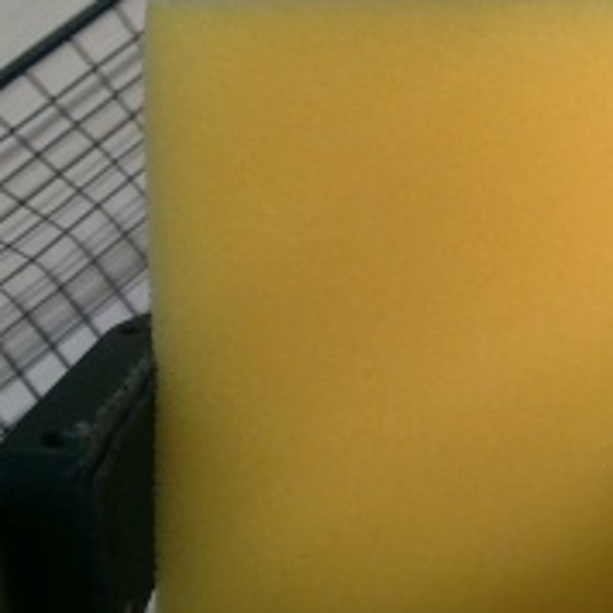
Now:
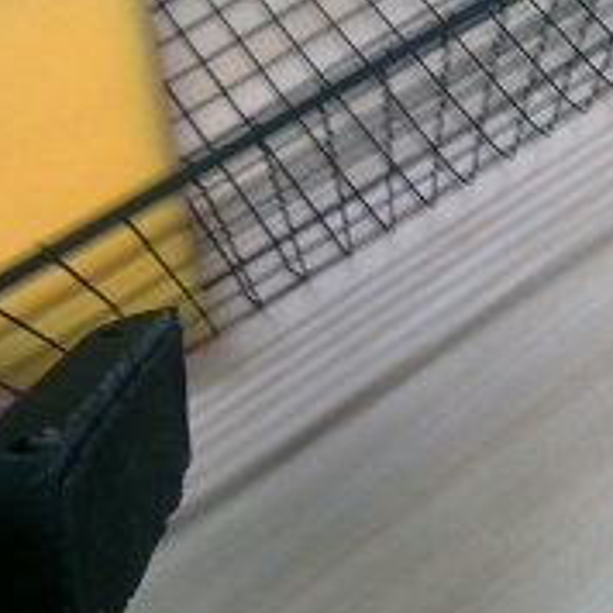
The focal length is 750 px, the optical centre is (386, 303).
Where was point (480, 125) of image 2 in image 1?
hidden
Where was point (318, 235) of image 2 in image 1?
hidden
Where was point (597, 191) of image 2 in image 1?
hidden
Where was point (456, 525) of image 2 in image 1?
out of view
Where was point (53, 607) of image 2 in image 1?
on the gripper
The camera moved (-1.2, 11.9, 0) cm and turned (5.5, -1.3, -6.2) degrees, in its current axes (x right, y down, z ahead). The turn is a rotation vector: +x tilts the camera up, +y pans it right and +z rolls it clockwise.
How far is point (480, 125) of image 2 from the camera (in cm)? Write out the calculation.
Same point in image 1: hidden, so can't triangulate
Depth by eye ≈ 21.2 cm
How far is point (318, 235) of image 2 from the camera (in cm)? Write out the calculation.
Same point in image 1: hidden, so can't triangulate
Depth by eye ≈ 20.5 cm
